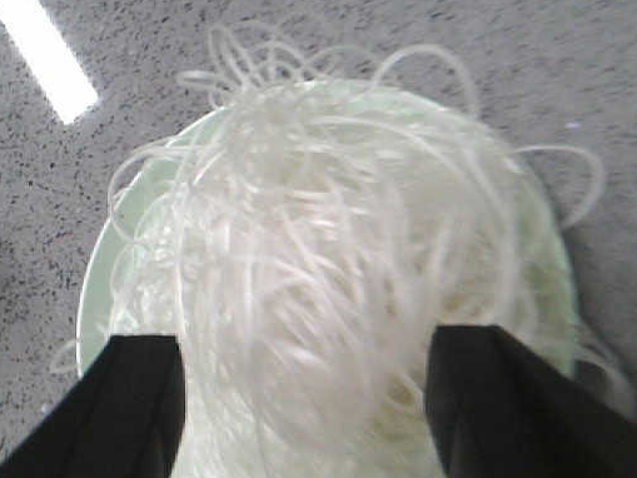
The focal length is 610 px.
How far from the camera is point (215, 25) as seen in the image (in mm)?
286

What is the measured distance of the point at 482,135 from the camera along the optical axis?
0.229 metres

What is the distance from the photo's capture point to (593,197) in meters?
0.232

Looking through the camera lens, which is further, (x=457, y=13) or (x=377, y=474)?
(x=457, y=13)

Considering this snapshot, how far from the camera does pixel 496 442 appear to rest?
0.266 feet

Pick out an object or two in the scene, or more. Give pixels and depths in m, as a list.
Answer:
- plate (96,285): 0.248 m
- vermicelli (319,237): 0.198 m

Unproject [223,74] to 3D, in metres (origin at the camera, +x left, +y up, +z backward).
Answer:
(0.044, 0.076, -0.280)

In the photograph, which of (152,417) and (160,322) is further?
(160,322)

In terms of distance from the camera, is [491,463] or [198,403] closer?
[491,463]

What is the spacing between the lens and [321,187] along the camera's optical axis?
20.8cm

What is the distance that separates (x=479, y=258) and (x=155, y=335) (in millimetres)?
128

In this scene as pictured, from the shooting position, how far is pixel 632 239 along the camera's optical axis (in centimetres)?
22.6

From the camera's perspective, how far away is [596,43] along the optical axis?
0.814ft

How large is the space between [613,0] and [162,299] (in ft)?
0.697

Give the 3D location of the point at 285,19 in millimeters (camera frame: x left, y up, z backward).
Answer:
(15, 101, -280)

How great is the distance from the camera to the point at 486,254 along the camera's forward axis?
20.5 centimetres

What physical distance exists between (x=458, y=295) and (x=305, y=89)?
10.1 cm

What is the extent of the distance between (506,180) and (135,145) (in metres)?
0.163
